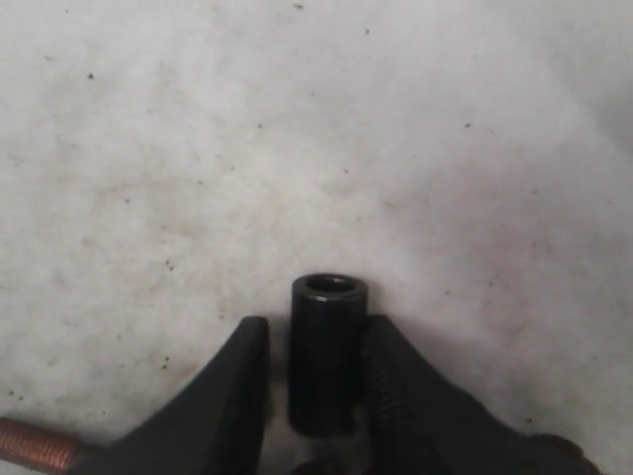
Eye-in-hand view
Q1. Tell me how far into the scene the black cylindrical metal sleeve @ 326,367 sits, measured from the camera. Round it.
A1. 0.11 metres

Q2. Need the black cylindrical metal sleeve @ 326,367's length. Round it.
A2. 0.04 metres

